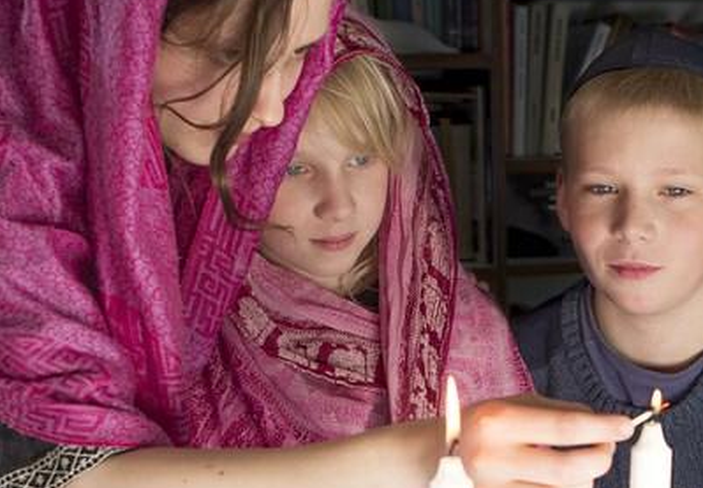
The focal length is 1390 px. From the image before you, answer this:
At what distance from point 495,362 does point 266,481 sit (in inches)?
18.9

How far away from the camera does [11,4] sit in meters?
1.00

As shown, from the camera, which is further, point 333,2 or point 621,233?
point 621,233

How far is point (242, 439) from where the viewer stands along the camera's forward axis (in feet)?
3.94

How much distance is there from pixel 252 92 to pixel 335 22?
0.74 ft

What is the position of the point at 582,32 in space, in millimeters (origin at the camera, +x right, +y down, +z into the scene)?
(500, -458, 3032)

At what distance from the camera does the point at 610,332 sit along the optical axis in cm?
137

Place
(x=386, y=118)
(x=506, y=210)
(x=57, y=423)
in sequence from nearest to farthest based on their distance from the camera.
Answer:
(x=57, y=423), (x=386, y=118), (x=506, y=210)

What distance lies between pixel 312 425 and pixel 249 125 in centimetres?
33

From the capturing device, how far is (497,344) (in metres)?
1.28

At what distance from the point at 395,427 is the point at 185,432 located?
0.83ft

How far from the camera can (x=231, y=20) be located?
0.95m

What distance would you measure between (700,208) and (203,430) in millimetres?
511

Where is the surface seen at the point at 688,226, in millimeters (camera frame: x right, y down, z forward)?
(316, -17, 1301)

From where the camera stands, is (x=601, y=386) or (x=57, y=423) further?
(x=601, y=386)

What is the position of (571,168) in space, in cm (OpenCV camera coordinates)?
(22, -7, 136)

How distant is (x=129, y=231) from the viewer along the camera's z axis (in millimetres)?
936

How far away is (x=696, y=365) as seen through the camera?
1320 millimetres

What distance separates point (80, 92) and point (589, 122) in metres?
0.55

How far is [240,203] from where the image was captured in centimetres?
116

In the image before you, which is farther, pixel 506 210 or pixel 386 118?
pixel 506 210

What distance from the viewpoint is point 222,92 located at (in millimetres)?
976

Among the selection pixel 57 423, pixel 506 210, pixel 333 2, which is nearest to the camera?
pixel 57 423
